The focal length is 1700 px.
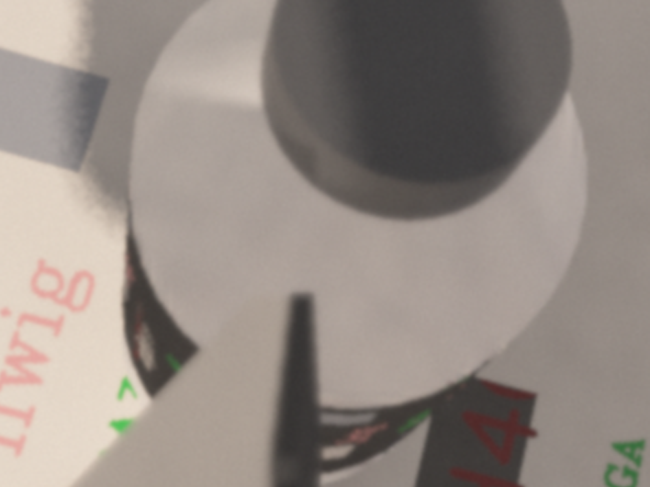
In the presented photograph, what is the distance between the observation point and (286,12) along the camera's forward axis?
0.165 metres

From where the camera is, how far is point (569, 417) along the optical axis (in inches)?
11.46

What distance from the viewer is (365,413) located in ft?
0.699

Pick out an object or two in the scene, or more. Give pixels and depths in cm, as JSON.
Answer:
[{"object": "bottle", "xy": [361, 165], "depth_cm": 16.2}]

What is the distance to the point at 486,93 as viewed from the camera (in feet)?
0.542
